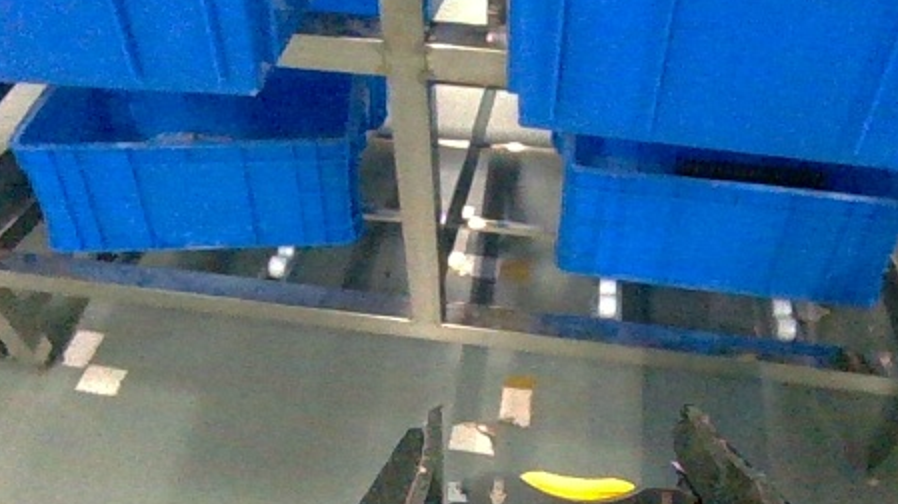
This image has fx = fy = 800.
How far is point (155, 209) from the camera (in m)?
1.036
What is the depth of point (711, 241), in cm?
100.6
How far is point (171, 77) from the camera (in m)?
0.595
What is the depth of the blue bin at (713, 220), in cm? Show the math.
True size ≈ 40.7 cm
Edges: (563, 204), (897, 241)
Apparent size = √((897 - 563)² + (241 - 204)²) = 336 px
Depth = focal length × true size / apparent size = 800 × 40.7 / 336 = 96.9 cm
